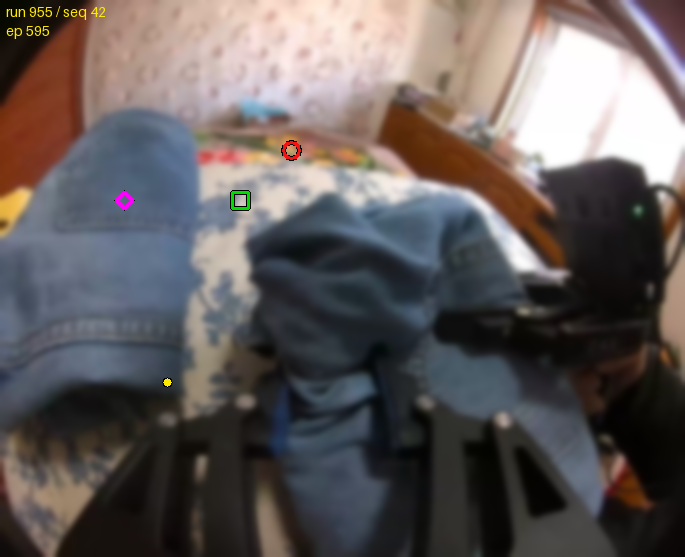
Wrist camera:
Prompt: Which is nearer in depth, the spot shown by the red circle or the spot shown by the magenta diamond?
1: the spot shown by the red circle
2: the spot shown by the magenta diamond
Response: 2

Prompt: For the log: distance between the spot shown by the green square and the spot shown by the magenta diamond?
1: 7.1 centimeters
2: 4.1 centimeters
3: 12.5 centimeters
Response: 3

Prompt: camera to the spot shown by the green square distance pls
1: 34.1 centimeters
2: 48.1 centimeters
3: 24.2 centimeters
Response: 3

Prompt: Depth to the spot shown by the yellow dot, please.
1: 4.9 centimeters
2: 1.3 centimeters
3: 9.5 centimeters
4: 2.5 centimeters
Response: 3

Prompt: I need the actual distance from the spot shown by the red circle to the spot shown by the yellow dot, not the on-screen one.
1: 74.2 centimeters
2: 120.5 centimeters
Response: 2

